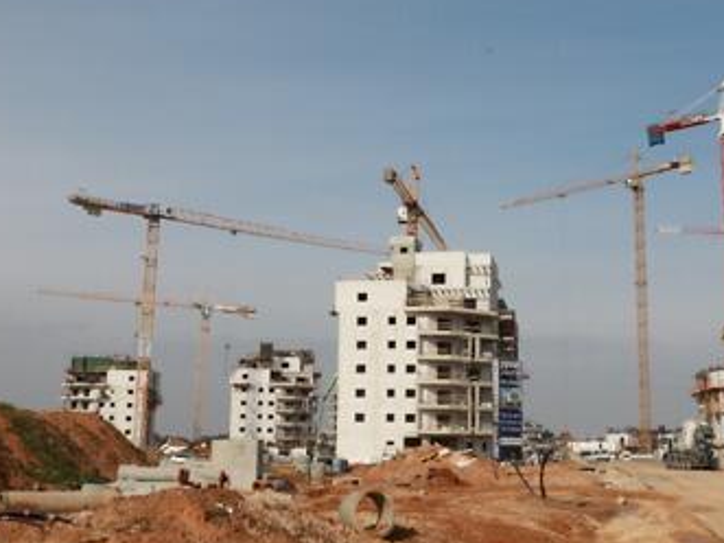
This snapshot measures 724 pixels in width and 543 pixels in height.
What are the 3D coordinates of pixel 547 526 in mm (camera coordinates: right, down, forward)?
(5877, 8011, 30990)

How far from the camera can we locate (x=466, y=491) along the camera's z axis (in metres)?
47.8

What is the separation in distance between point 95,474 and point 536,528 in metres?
37.2

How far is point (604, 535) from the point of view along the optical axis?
3133cm

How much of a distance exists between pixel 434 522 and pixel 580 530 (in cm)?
590

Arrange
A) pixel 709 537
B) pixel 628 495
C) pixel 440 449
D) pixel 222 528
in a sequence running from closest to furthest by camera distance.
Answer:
pixel 222 528 < pixel 709 537 < pixel 628 495 < pixel 440 449

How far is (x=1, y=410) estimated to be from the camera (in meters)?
59.5

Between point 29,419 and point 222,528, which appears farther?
point 29,419

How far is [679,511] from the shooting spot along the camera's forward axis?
38.1m

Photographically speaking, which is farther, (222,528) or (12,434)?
(12,434)

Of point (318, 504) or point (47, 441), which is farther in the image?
point (47, 441)

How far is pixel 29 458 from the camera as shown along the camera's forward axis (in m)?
55.6

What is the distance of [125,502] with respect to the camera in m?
20.7

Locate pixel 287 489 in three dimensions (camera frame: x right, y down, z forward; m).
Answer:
(-3.75, 11.16, 51.46)

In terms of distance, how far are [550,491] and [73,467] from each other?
89.5 ft

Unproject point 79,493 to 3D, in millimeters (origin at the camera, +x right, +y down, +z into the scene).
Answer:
(-11344, 8950, 41114)

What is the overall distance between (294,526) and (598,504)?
22.6 m

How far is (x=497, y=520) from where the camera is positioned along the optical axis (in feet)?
101

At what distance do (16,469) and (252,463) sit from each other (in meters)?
14.6

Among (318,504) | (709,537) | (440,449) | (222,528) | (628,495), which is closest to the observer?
(222,528)

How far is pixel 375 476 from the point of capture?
61.9 m

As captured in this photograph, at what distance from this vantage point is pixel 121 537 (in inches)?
716

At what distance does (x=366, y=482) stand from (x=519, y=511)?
22.1m
